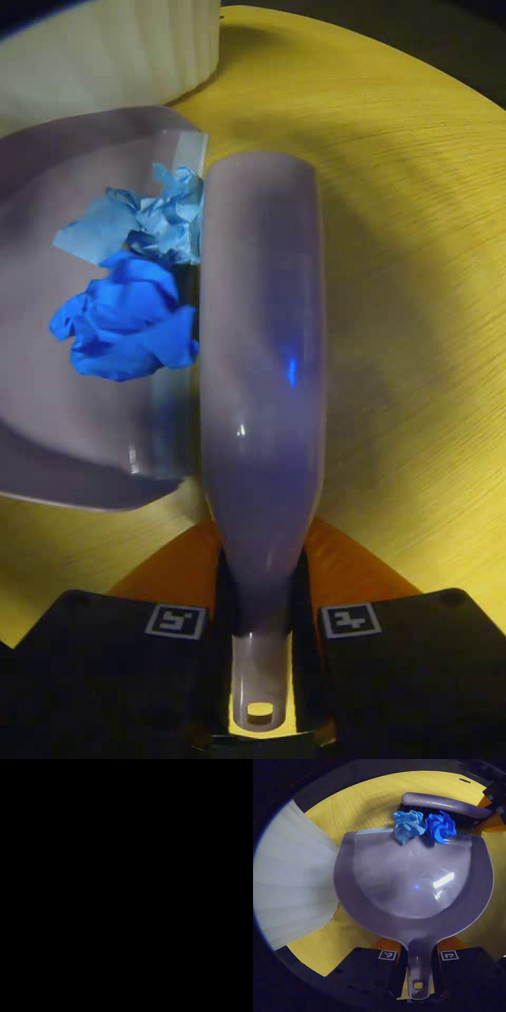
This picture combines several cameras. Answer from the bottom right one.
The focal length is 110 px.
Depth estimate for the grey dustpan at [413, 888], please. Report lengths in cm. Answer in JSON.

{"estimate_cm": 14.1}

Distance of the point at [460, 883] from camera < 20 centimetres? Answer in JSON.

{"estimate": true}

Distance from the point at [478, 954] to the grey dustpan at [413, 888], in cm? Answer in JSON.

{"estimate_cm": 11.5}

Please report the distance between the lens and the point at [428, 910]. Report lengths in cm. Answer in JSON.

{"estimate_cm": 13.4}

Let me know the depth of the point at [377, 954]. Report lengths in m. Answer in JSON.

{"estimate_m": 0.078}

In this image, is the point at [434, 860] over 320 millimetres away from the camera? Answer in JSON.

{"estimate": false}

